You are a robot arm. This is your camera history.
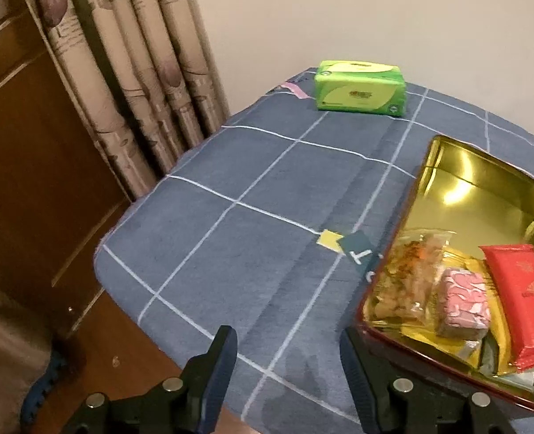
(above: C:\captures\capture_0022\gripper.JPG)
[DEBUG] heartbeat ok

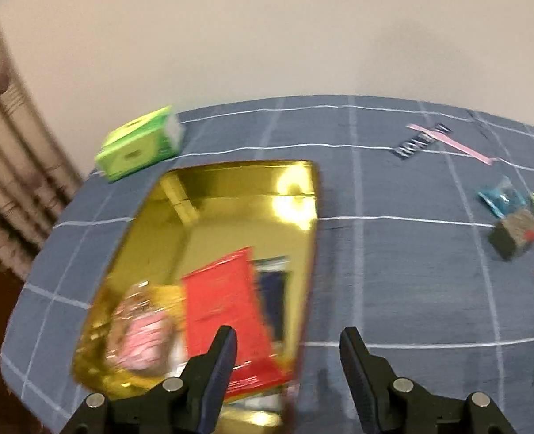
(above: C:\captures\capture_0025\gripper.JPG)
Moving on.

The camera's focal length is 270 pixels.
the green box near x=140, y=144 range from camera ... 379mm
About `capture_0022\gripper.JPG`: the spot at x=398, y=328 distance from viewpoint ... 149mm
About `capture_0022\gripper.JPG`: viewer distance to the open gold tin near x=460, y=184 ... 252mm
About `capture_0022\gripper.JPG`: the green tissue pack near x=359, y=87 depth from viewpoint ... 344mm
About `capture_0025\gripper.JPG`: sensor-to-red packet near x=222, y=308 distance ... 163mm
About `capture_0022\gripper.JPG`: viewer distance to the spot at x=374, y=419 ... 54mm
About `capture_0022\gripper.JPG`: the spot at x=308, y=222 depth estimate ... 251mm
